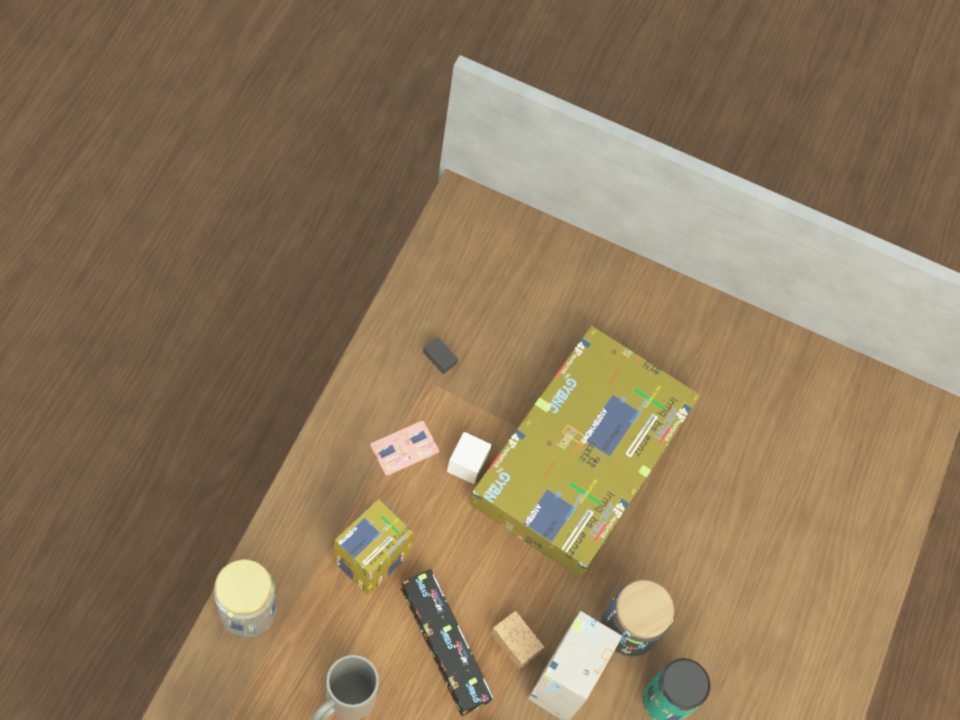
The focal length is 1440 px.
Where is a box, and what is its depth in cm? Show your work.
Location: (446, 642)
Opposite edges: (415, 576), (477, 707)
Apparent size = sqrt((477 - 415)**2 + (707 - 576)**2) = 145 px
Physical size ~ 19.4 cm
Depth = focal length * physical size / apparent size = 1440 * 19.4 / 145 = 192.7 cm
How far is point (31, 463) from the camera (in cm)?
271.3
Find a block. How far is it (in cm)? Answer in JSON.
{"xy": [440, 355], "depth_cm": 212.4}
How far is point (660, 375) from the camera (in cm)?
209.6
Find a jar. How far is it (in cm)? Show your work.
Location: (245, 598)
Opposite edges: (217, 605), (274, 591)
Apparent size = sqrt((274 - 217)**2 + (605 - 591)**2) = 59 px
Physical size ~ 7.3 cm
Depth = focal length * physical size / apparent size = 1440 * 7.3 / 59 = 178.2 cm
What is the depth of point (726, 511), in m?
2.09
